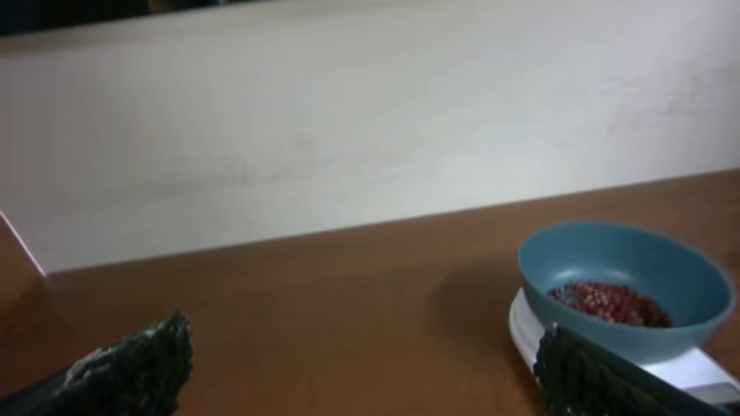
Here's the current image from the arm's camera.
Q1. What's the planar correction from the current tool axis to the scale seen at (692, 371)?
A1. Right: 28.4 cm, down: 20.2 cm.

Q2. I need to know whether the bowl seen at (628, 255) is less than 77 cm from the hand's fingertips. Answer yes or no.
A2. Yes.

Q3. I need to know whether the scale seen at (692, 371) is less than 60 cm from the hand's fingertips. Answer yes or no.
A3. Yes.

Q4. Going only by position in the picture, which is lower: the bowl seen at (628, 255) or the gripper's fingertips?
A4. The gripper's fingertips.

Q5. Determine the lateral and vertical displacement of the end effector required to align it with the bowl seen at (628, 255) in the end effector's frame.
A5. Right: 28.0 cm, down: 15.2 cm.

